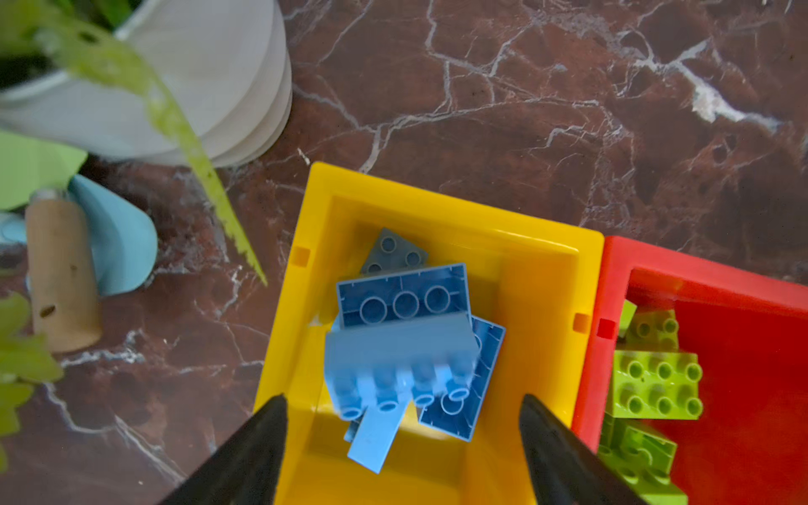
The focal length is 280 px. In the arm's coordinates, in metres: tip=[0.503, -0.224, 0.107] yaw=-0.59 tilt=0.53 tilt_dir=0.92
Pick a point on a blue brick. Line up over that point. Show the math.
Blue brick: at (397, 365)
Going straight down, the gripper lands at: (398, 393)
Gap right in the picture ≈ -0.001 m
Gap up in the picture ≈ 0.012 m
Picture right, in the arm's axes = (cos(yaw), sin(yaw)) = (cos(-0.59), sin(-0.59)) = (0.831, -0.556)
Picture up, in the arm's axes = (-sin(yaw), cos(yaw)) = (0.556, 0.831)
Move = gap right · picture right + gap up · picture up = -0.001 · (0.831, -0.556) + 0.012 · (0.556, 0.831) = (0.006, 0.011) m
Goal = tip + move = (0.503, -0.224) + (0.006, 0.011) = (0.509, -0.213) m
Distance to move = √(0.006² + 0.011²) = 0.013 m
Already lined up (within 0.02 m)? 0.013 < 0.02, so yes
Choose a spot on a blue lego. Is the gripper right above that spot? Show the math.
Blue lego: at (453, 414)
Going straight down, the gripper lands at: (398, 393)
Gap right in the picture ≈ 0.031 m
Gap up in the picture ≈ -0.026 m
Picture right, in the arm's axes = (cos(yaw), sin(yaw)) = (cos(-0.59), sin(-0.59)) = (0.831, -0.556)
Picture up, in the arm's axes = (-sin(yaw), cos(yaw)) = (0.556, 0.831)
Move = gap right · picture right + gap up · picture up = 0.031 · (0.831, -0.556) + (-0.026) · (0.556, 0.831) = (0.011, -0.039) m
Goal = tip + move = (0.503, -0.224) + (0.011, -0.039) = (0.514, -0.263) m
Distance to move = √(0.011² + (-0.039)²) = 0.041 m
Lined up (within 0.02 m)? 0.041 ≥ 0.02, so no
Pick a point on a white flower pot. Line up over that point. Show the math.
White flower pot: at (211, 44)
Going straight down, the gripper lands at: (398, 393)
Gap right in the picture ≈ -0.061 m
Gap up in the picture ≈ 0.114 m
Picture right, in the arm's axes = (cos(yaw), sin(yaw)) = (cos(-0.59), sin(-0.59)) = (0.831, -0.556)
Picture up, in the arm's axes = (-sin(yaw), cos(yaw)) = (0.556, 0.831)
Move = gap right · picture right + gap up · picture up = -0.061 · (0.831, -0.556) + 0.114 · (0.556, 0.831) = (0.013, 0.129) m
Goal = tip + move = (0.503, -0.224) + (0.013, 0.129) = (0.516, -0.095) m
Distance to move = √(0.013² + 0.129²) = 0.130 m
Already lined up (within 0.02 m)? 0.130 ≥ 0.02, so no
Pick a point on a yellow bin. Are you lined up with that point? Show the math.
Yellow bin: at (537, 285)
Going straight down, the gripper lands at: (398, 393)
Gap right in the picture ≈ 0.072 m
Gap up in the picture ≈ 0.038 m
Picture right, in the arm's axes = (cos(yaw), sin(yaw)) = (cos(-0.59), sin(-0.59)) = (0.831, -0.556)
Picture up, in the arm's axes = (-sin(yaw), cos(yaw)) = (0.556, 0.831)
Move = gap right · picture right + gap up · picture up = 0.072 · (0.831, -0.556) + 0.038 · (0.556, 0.831) = (0.081, -0.008) m
Goal = tip + move = (0.503, -0.224) + (0.081, -0.008) = (0.584, -0.232) m
Distance to move = √(0.081² + (-0.008)²) = 0.081 m
Lined up (within 0.02 m)? 0.081 ≥ 0.02, so no
